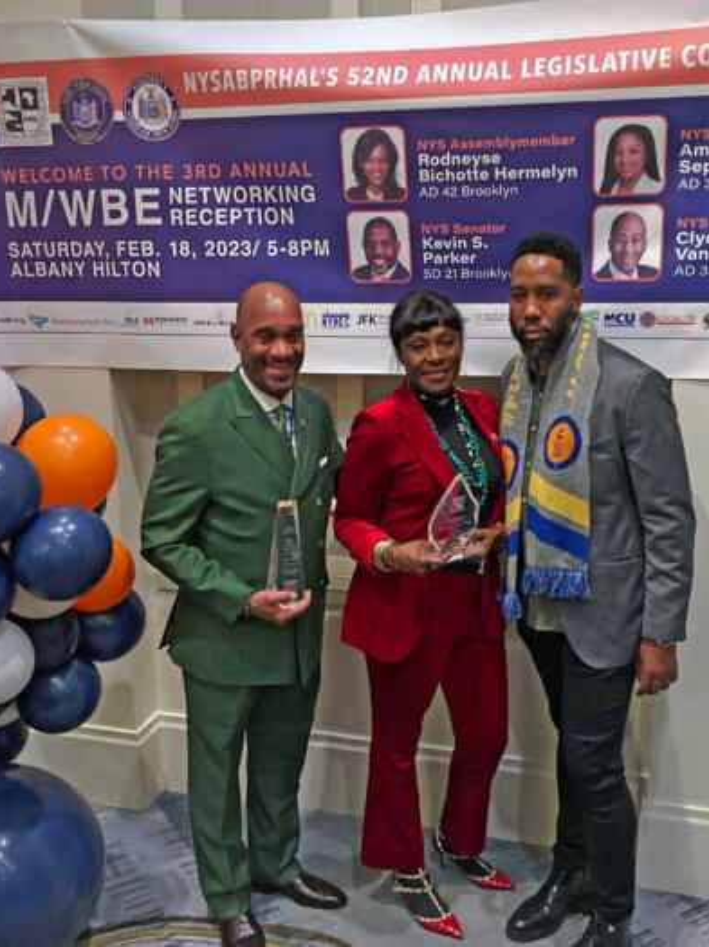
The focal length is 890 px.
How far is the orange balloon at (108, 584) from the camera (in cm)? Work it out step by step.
Opposite edges: (122, 543), (80, 612)
True size ≈ 18.2 cm
Size in the image = √((122 − 80)² + (612 − 543)²) = 81 px
Distance = focal length × true size / size in the image = 890 × 18.2 / 81 = 200.0 cm
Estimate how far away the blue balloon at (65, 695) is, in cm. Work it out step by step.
Opposite edges: (20, 718), (101, 680)
True size ≈ 18.9 cm
Size in the image = √((101 − 20)² + (718 − 680)²) = 89 px
Distance = focal length × true size / size in the image = 890 × 18.9 / 89 = 189.0 cm
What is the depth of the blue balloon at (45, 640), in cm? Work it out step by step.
Opposite edges: (12, 619), (77, 619)
True size ≈ 13.5 cm
Size in the image = 77 − 12 = 65 px
Distance = focal length × true size / size in the image = 890 × 13.5 / 65 = 184.8 cm
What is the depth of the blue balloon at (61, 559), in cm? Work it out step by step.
Opposite edges: (9, 553), (112, 553)
True size ≈ 19.3 cm
Size in the image = 112 − 9 = 103 px
Distance = focal length × true size / size in the image = 890 × 19.3 / 103 = 166.8 cm
